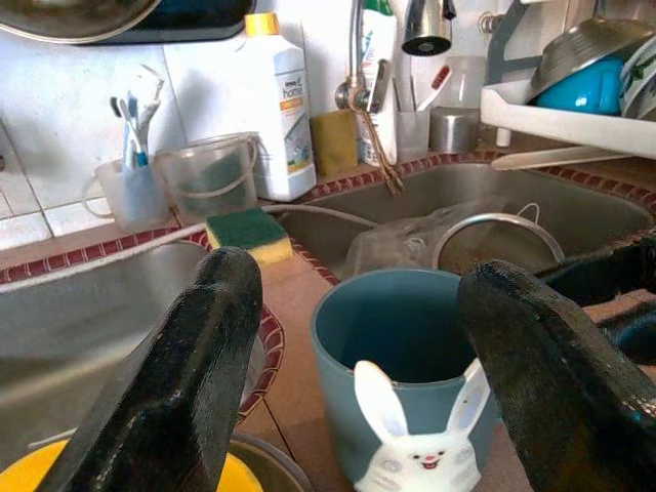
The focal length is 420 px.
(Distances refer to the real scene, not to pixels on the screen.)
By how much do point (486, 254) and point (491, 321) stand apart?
56.7 centimetres

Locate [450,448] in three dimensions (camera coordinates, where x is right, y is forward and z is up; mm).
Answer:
(48, 165, -84)

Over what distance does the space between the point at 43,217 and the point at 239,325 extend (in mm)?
557

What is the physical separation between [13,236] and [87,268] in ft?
0.426

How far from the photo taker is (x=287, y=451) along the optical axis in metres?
0.230

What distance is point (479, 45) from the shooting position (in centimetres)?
74.4

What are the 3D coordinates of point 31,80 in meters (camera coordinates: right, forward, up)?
(-0.338, 0.463, 0.181)

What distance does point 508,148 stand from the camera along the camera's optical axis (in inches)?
27.50

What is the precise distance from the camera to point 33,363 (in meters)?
0.492

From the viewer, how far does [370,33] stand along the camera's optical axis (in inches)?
23.11

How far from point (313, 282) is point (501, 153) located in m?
0.466

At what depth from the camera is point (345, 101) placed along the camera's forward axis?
2.109 feet

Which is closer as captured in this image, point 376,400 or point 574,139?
point 376,400

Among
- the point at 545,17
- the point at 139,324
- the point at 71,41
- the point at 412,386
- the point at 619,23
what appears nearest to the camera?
the point at 412,386

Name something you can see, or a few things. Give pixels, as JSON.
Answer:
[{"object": "mug", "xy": [411, 370]}]

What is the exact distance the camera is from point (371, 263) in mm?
557

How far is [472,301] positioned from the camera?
10.0 centimetres
